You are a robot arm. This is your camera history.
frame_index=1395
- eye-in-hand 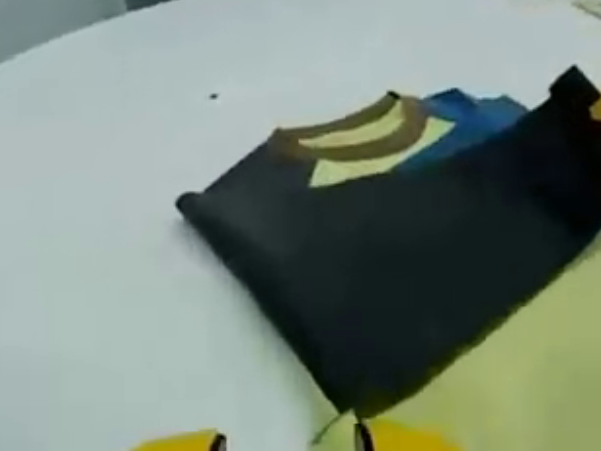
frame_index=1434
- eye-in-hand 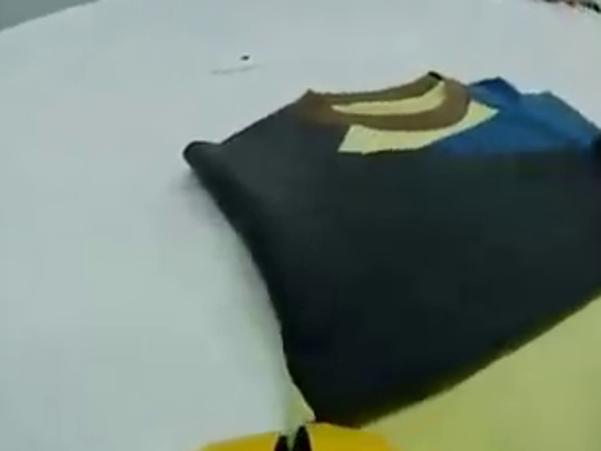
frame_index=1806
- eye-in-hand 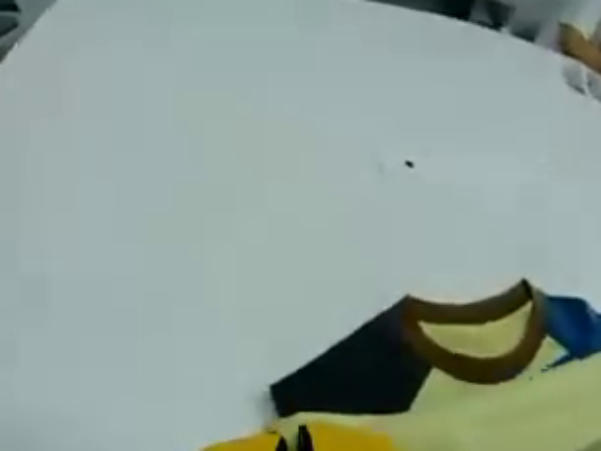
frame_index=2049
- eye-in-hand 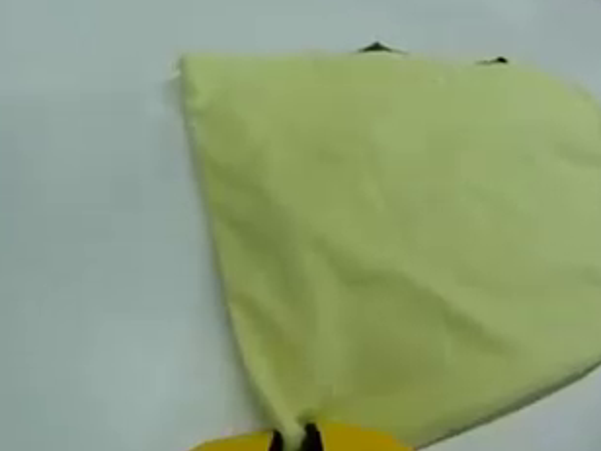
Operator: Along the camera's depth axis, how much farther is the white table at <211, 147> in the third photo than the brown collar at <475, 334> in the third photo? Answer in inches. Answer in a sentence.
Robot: The depth of the white table at <211, 147> in the third photo exceeds that of the brown collar at <475, 334> in the third photo by 3.6 in.
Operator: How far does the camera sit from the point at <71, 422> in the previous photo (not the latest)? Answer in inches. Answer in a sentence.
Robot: Relative to the camera, the point at <71, 422> in the previous photo (not the latest) sits at a depth of 7.1 in.
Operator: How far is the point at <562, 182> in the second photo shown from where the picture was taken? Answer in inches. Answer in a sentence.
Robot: The distance from the camera to the point at <562, 182> in the second photo shown is 8.5 in.
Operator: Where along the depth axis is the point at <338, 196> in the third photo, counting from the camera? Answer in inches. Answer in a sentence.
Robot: The point at <338, 196> in the third photo is at a depth of 13.4 in.
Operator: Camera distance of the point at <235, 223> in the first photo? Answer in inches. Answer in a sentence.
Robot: From where the picture was taken, the point at <235, 223> in the first photo is about 9.1 in away.
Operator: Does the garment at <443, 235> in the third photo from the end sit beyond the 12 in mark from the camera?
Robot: nope
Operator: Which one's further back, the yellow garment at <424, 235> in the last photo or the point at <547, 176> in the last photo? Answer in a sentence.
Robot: From the camera's viewpoint, the farther of the yellow garment at <424, 235> in the last photo and the point at <547, 176> in the last photo is the point at <547, 176> in the last photo.
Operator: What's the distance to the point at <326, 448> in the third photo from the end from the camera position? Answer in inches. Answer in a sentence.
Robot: In camera coordinates, the point at <326, 448> in the third photo from the end has a depth of 3.6 in.
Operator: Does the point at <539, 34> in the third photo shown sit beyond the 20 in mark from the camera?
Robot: yep
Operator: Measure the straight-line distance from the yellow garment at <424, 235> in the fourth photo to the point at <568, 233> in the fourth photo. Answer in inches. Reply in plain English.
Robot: Straight-line distance, the yellow garment at <424, 235> in the fourth photo to the point at <568, 233> in the fourth photo: 3.6 in.
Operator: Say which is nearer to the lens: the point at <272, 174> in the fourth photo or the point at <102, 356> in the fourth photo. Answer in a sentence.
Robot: Of the point at <272, 174> in the fourth photo and the point at <102, 356> in the fourth photo, the camera is closer to the point at <102, 356> in the fourth photo.
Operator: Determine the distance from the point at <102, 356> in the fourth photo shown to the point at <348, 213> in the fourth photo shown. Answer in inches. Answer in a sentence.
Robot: The segment joining the point at <102, 356> in the fourth photo shown and the point at <348, 213> in the fourth photo shown has a length of 4.1 in.
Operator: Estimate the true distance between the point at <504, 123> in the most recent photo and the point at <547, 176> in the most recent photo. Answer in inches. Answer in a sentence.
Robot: Measured point to point, the point at <504, 123> in the most recent photo and the point at <547, 176> in the most recent photo are 1.7 in apart.
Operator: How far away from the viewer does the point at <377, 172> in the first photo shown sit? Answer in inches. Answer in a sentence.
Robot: From the look of it, the point at <377, 172> in the first photo shown is 10.6 in from the camera.
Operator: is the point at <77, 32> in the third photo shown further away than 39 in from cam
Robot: nope
